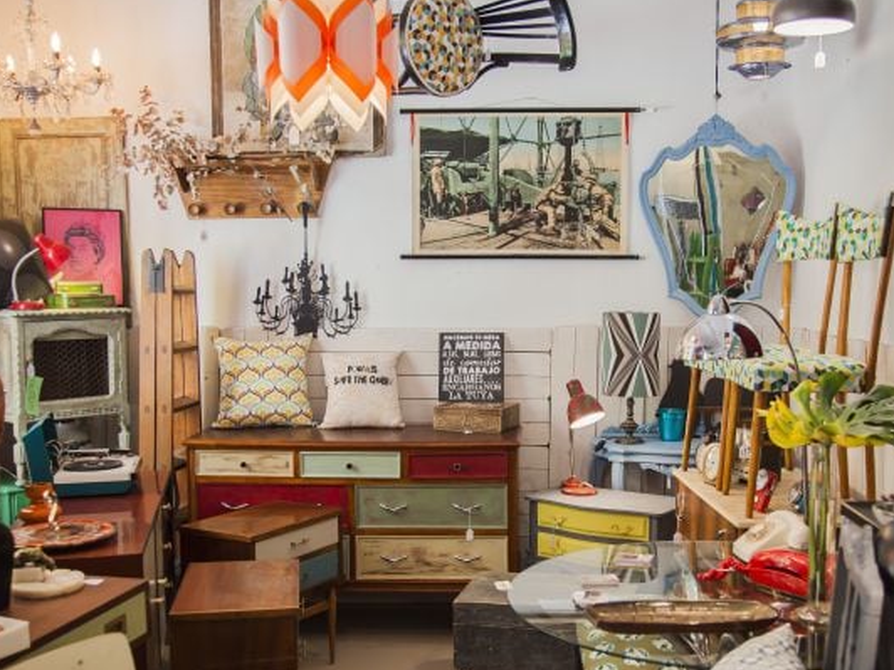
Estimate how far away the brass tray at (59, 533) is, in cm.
359.0
